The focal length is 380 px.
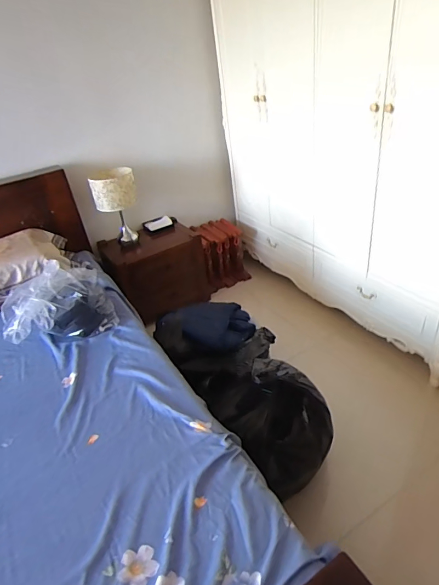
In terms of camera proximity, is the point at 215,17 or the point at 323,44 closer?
the point at 323,44

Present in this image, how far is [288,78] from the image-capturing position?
1.907 m

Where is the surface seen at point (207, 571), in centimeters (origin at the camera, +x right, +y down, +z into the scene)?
(-2.4, 59.6, 80.3)

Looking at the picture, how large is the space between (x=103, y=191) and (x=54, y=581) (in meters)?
1.800

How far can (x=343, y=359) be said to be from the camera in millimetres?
2030

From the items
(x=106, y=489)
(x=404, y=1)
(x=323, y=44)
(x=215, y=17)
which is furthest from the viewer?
(x=215, y=17)

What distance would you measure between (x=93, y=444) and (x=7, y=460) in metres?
0.248

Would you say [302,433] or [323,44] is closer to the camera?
[302,433]

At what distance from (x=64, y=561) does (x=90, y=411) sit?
45.3 cm

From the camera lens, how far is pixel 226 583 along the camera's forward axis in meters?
0.778

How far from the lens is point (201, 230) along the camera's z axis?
282.3 centimetres

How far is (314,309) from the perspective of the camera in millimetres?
2428

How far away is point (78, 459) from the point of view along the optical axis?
1106mm

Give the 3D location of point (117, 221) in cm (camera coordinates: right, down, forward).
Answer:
(-63.9, -44.4, 242.9)

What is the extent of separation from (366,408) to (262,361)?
28.13 inches

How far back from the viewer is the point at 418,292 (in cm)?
173.2

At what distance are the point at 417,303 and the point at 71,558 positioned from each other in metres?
1.646

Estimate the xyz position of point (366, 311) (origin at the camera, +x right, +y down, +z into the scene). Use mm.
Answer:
(791, 106, 2024)

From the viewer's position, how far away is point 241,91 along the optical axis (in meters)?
2.242

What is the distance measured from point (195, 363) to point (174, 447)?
58.3 centimetres

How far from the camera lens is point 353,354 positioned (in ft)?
6.699

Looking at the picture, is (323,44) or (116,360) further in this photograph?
(323,44)

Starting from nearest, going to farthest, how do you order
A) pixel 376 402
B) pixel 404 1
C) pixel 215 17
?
pixel 404 1, pixel 376 402, pixel 215 17
